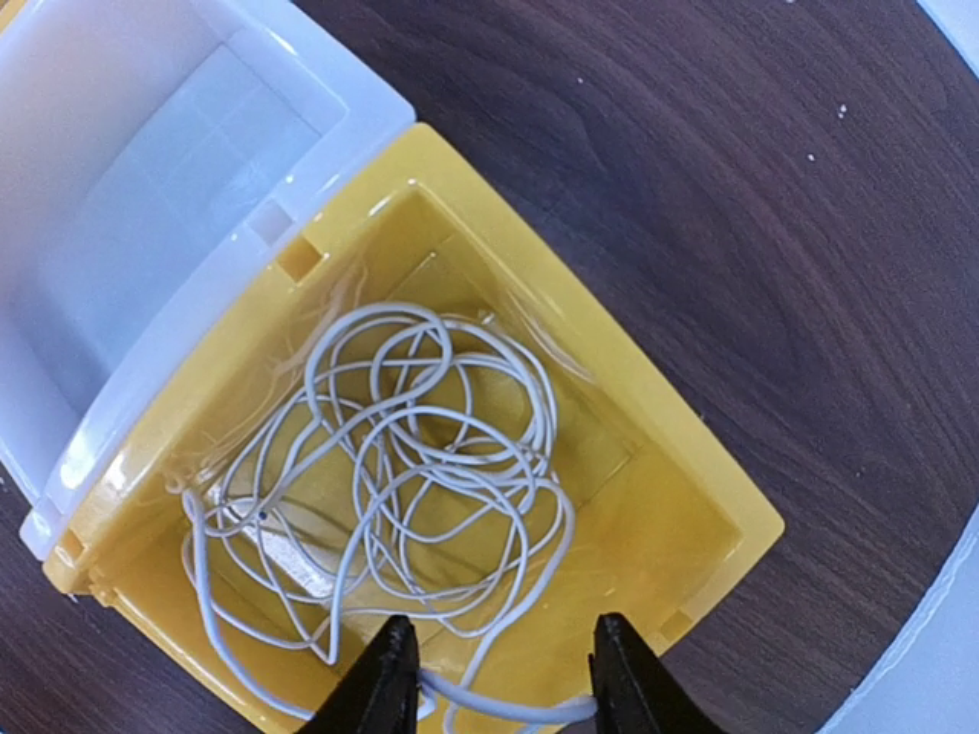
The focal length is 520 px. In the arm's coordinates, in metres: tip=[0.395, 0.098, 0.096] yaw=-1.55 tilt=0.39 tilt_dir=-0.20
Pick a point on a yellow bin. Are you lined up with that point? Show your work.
Yellow bin: at (675, 523)
Spot straight below the gripper: (482, 516)
Error right in the picture ≈ 0.047 m
Error up in the picture ≈ 0.011 m
Picture right, in the arm's axes = (cos(yaw), sin(yaw)) = (cos(-1.55), sin(-1.55)) = (0.021, -1.000)
Picture up, in the arm's axes = (-sin(yaw), cos(yaw)) = (1.000, 0.021)
Move = error right * picture right + error up * picture up = 0.047 * (0.021, -1.000) + 0.011 * (1.000, 0.021) = (0.012, -0.047) m
New position = tip + move = (0.395, 0.098) + (0.012, -0.047) = (0.407, 0.051) m
Length of the move = sqrt(0.012^2 + (-0.047)^2) = 0.049 m
Lined up (within 0.02 m)? 0.049 >= 0.02, so no
